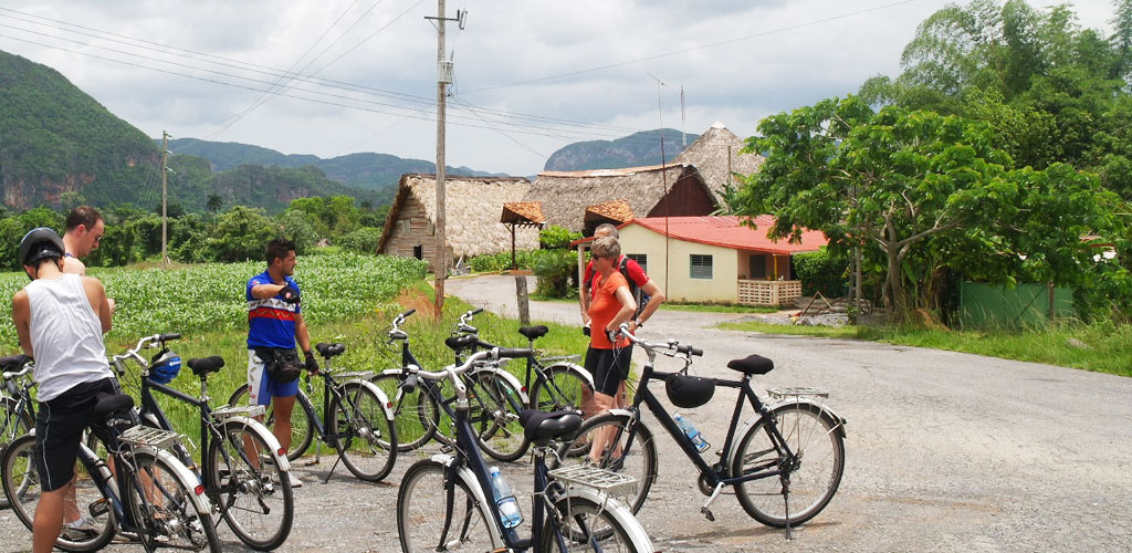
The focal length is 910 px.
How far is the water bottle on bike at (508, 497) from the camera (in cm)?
393.4
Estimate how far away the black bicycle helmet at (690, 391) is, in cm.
509.4
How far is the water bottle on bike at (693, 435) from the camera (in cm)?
535.2
